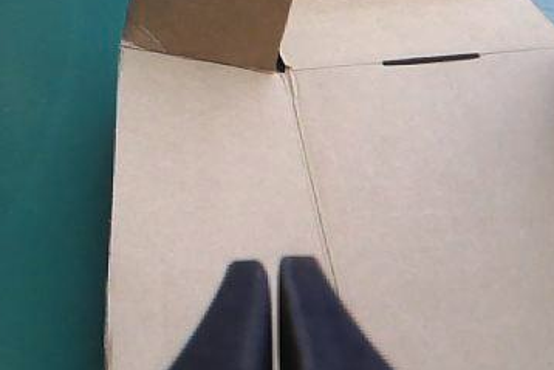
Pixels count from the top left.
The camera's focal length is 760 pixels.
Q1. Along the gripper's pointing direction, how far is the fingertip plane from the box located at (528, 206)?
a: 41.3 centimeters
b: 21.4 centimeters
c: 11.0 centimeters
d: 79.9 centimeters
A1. b

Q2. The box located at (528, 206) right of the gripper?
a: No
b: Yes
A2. b

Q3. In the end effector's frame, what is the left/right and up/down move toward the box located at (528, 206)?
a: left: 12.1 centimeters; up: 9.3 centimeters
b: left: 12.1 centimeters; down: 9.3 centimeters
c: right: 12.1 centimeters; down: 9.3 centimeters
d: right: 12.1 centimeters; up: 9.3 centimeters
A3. c

